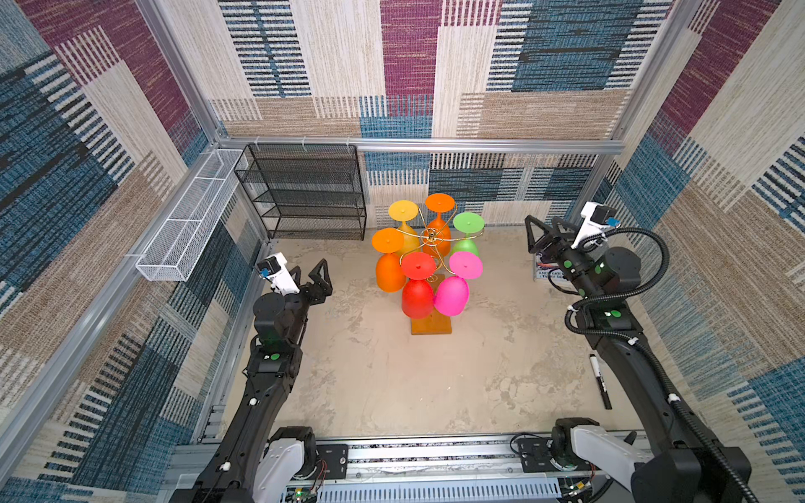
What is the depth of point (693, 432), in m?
0.409
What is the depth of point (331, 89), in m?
0.857
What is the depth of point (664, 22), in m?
0.764
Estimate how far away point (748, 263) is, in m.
0.618
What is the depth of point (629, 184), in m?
0.945
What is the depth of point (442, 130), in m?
0.965
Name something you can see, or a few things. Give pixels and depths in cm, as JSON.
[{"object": "red plastic wine glass", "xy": [417, 298], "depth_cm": 75.8}, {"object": "pink plastic wine glass", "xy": [451, 300], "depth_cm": 78.4}, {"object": "gold wire glass rack", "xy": [432, 324], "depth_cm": 96.1}, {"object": "yellow plastic wine glass", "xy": [403, 211], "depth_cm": 80.6}, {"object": "black mesh shelf unit", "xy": [297, 191], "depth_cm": 112.6}]
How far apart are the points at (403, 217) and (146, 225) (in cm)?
57.1
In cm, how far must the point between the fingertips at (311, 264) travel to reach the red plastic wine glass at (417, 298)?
26.7
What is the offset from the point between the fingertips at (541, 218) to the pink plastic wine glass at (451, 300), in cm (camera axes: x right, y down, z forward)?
-18.6, 19.1, 8.3
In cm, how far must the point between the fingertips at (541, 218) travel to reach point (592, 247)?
12.8
